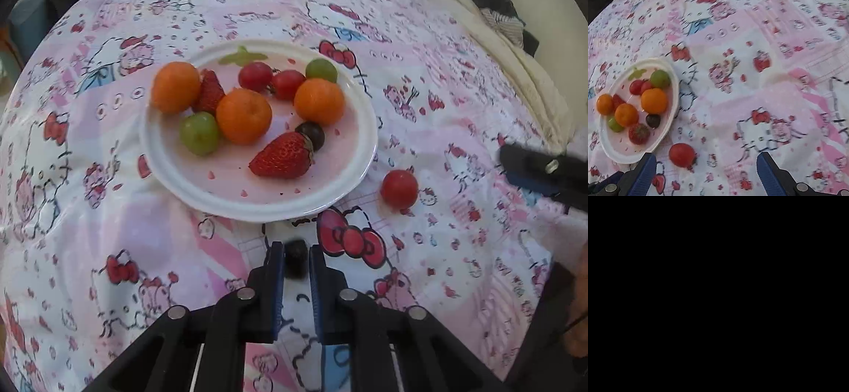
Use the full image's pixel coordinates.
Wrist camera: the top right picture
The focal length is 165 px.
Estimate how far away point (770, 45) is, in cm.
20.4
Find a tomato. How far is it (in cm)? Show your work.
Location: (681, 155)
Edges: (678, 167), (686, 143)
Apparent size = √((686 - 678)² + (167 - 143)²) = 25 px
True size ≈ 3.1 cm
Distance from the camera = focal length × true size / apparent size = 165 × 3.1 / 25 = 20.5 cm
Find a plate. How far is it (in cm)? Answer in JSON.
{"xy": [616, 150], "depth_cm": 26.2}
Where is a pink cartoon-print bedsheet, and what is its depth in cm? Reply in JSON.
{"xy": [792, 67], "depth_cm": 18.2}
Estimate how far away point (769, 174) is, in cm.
8.9
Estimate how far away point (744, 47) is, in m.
0.222
